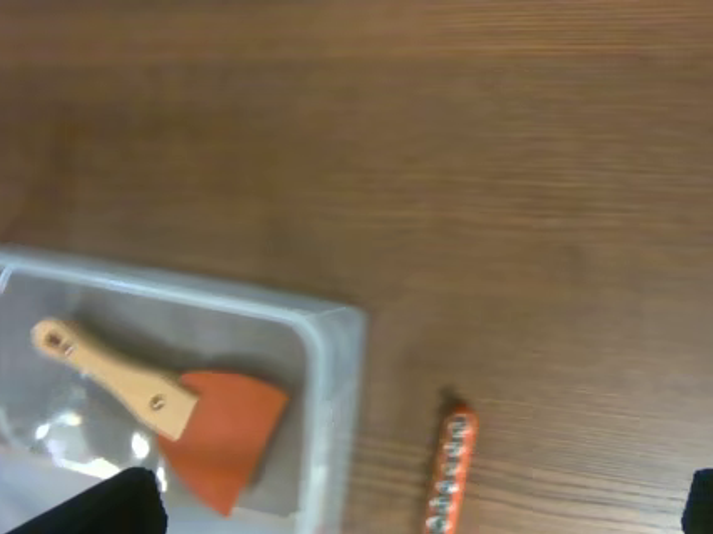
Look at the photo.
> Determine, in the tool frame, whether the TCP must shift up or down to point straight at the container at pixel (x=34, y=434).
down
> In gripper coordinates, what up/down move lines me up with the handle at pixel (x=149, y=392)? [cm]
down 13.7cm
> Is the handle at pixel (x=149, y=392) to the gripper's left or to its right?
left
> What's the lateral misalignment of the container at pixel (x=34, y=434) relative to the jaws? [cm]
left 29.8cm
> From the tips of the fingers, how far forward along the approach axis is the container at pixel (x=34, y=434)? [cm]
around 25.6cm
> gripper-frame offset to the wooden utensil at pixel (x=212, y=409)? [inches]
left 5.5in, then down 5.7in, then forward 8.8in
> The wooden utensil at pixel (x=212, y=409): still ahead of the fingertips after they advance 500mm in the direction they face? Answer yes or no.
no
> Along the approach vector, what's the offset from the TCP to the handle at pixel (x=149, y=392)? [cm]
around 23.0cm
